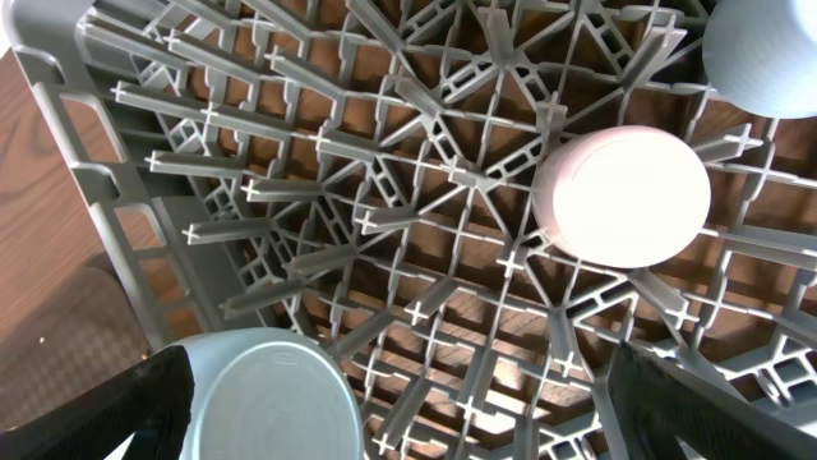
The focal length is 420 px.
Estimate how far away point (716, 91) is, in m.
0.220
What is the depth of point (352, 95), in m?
0.295
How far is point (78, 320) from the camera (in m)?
0.417
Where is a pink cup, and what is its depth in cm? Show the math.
Pixel: (623, 193)
Edge pixels: (622, 127), (622, 267)
Apparent size = 267 - 127 = 140 px
Actual size ≈ 5.8 cm
Distance = focal length × actual size / apparent size = 420 × 5.8 / 140 = 17.4 cm
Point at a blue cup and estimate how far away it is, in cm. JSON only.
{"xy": [766, 51], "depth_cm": 15.9}
